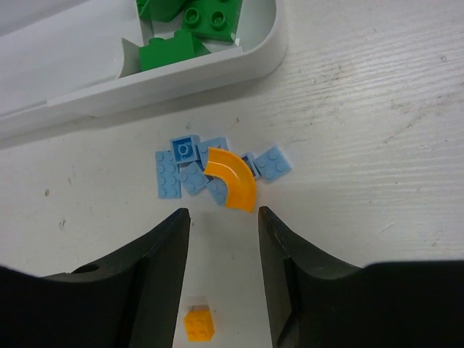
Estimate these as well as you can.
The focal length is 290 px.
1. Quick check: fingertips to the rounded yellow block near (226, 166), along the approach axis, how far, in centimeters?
2.7 cm more.
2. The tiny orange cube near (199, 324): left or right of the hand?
Left, I think.
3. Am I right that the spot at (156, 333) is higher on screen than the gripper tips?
No.
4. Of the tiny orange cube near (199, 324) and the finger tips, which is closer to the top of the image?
The finger tips are closer to the top edge than the tiny orange cube near (199, 324).
